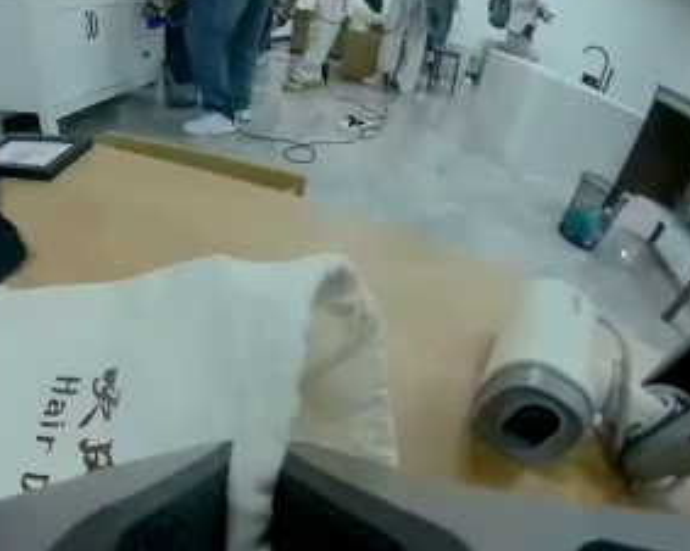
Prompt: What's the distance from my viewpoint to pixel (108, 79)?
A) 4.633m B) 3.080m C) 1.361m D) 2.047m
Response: C

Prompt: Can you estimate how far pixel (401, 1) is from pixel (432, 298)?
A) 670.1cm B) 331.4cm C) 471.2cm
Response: B

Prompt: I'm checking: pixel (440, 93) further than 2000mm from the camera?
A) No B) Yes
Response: B

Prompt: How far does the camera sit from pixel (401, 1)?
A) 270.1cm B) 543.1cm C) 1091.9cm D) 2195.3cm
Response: A

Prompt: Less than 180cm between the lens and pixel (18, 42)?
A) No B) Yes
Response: B

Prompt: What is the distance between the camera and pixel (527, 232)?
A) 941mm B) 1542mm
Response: B

